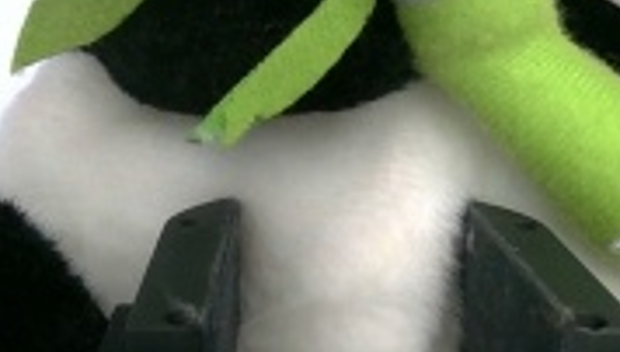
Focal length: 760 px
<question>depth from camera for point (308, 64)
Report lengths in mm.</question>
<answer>120 millimetres</answer>
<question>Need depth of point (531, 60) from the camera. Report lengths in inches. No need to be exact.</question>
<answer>5 inches</answer>
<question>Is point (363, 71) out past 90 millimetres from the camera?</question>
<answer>Yes</answer>
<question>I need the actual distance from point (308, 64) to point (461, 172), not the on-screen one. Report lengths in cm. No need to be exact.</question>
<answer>3 centimetres</answer>
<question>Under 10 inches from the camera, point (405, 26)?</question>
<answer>Yes</answer>
